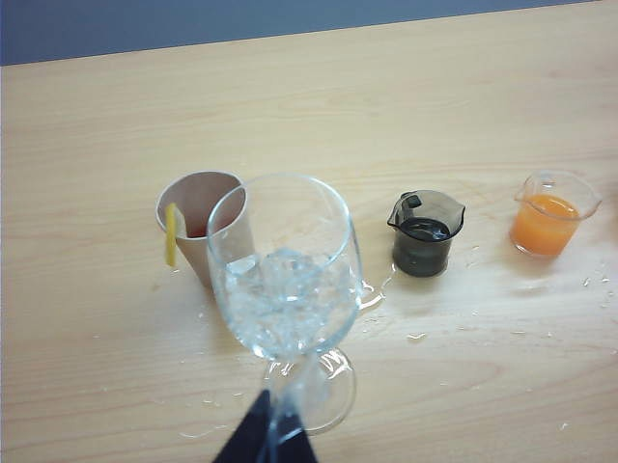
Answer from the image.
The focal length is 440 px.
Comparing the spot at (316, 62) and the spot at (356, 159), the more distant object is the spot at (316, 62).
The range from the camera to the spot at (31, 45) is 67.9 centimeters.
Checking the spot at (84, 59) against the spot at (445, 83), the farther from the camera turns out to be the spot at (84, 59).
